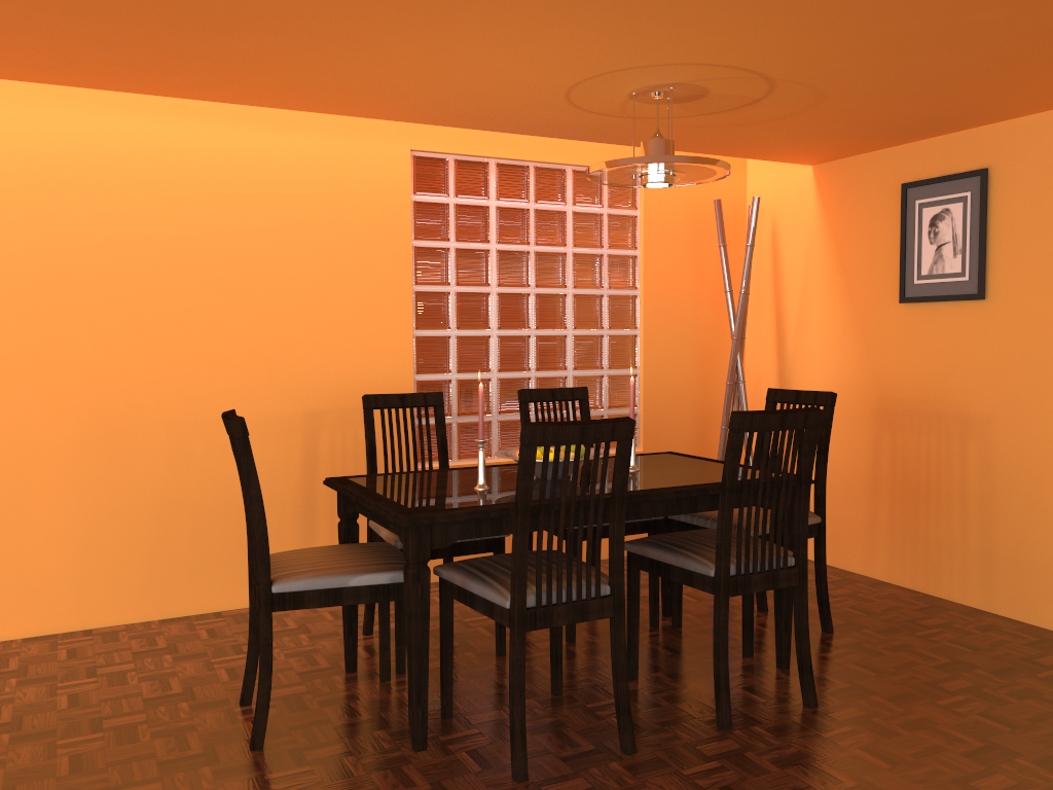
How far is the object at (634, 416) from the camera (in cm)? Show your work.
Edge pixels: (633, 366), (632, 470)
True span: about 31.6 cm
Span in pixels = sqrt((633 - 632)^2 + (470 - 366)^2) = 104 px
Focal length: about 910 px
Distance = focal length * true span / span in pixels = 910 * 31.6 / 104 = 276.5 cm
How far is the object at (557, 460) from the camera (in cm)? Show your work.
Edge pixels: (496, 451), (613, 462)
True span: about 34.2 cm
Span in pixels = sqrt((613 - 496)^2 + (462 - 451)^2) = 118 px
Distance = focal length * true span / span in pixels = 910 * 34.2 / 118 = 263.7 cm
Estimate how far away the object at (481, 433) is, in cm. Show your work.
Edge pixels: (480, 371), (480, 493)
True span: about 33.0 cm
Span in pixels = 493 - 371 = 122 px
Distance = focal length * true span / span in pixels = 910 * 33.0 / 122 = 246.1 cm
